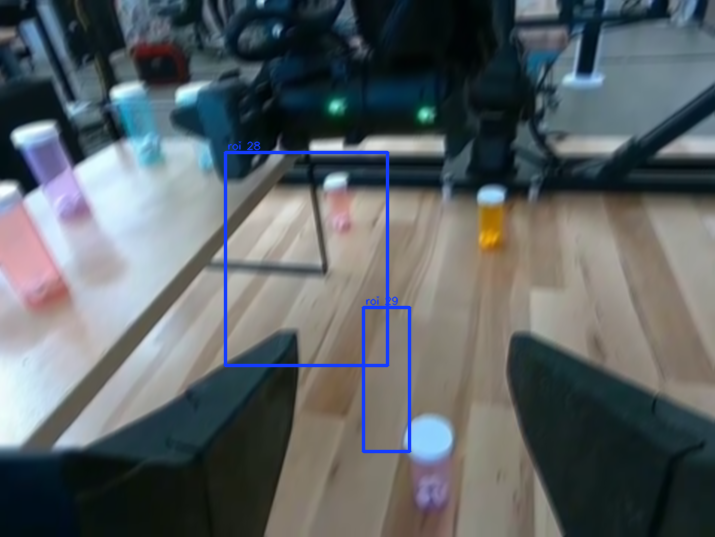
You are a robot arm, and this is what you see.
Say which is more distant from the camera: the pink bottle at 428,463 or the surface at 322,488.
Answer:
The surface at 322,488
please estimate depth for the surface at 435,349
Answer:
40.6 cm
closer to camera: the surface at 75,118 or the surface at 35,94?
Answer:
The surface at 35,94
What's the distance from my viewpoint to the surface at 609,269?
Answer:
46.4 cm
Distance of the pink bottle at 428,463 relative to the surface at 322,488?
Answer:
9.0 cm
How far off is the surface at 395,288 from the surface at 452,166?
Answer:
24.3 cm
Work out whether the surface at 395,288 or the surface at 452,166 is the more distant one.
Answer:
The surface at 452,166
